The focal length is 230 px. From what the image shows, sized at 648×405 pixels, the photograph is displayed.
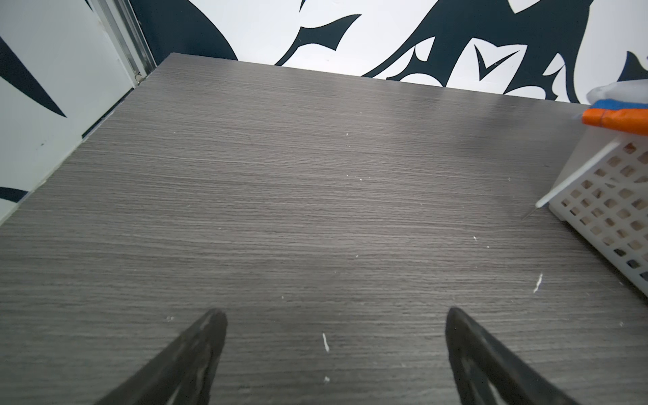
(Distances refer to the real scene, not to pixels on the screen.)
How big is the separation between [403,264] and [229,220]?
151 millimetres

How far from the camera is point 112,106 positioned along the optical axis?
336mm

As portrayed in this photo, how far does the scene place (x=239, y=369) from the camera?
134mm

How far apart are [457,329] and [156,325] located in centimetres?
17.0

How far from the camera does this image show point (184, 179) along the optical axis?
216 mm

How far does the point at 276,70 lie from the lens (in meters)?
0.38

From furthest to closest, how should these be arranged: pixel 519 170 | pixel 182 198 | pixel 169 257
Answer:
pixel 519 170 > pixel 182 198 > pixel 169 257

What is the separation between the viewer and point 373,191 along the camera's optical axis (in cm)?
23.5

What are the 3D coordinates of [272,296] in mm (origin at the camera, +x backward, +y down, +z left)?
(-161, 68, 42)

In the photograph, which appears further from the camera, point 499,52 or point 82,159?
point 499,52

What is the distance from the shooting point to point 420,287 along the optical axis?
178 mm

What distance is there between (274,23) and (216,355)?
414mm

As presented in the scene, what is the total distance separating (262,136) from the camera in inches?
10.64

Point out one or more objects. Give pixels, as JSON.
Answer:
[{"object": "orange-blue hem", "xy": [616, 120]}]

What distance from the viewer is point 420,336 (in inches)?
6.15

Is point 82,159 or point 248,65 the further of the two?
point 248,65

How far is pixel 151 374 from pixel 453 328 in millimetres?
101

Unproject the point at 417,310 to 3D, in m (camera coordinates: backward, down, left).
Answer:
(-0.167, 0.080, -0.063)
